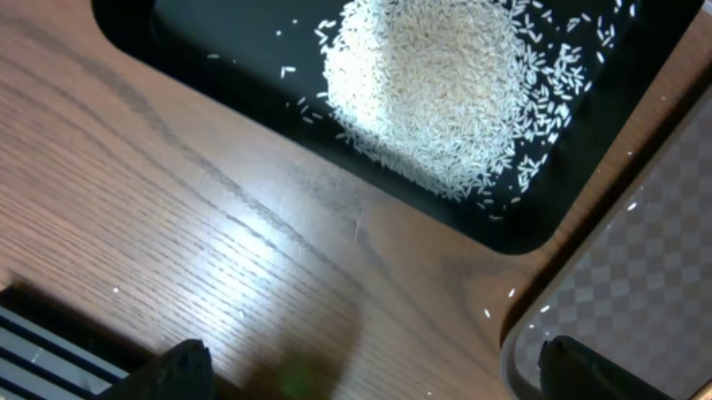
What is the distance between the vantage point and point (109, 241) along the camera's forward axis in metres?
0.29

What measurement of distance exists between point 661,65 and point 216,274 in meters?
0.29

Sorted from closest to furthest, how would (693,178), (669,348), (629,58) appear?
(629,58) → (693,178) → (669,348)

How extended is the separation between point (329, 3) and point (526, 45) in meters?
0.12

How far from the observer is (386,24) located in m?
0.25

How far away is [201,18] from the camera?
25.5 cm

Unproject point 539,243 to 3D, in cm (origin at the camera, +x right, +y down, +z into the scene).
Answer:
(10.3, 2.4, 24.2)

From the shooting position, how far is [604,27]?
0.26m

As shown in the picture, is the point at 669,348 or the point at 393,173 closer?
the point at 393,173

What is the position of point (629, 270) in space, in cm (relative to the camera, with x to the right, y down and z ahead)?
(18.6, 4.8, 28.8)

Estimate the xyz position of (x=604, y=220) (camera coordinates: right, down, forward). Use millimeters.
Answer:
(163, 13, 279)

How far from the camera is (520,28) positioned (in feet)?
0.84

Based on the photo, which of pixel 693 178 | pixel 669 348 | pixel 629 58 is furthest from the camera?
pixel 669 348

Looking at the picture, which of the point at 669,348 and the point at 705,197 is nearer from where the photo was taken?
the point at 705,197

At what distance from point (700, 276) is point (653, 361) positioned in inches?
2.73

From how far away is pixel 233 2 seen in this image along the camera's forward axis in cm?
25.3

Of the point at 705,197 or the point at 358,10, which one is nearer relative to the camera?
the point at 358,10

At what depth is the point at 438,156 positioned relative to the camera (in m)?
0.27

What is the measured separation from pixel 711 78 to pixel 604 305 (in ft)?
0.52

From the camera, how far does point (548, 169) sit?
0.27 meters

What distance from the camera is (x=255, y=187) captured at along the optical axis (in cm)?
28.1

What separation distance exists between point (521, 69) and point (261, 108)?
0.517ft

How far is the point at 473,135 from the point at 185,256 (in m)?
0.20
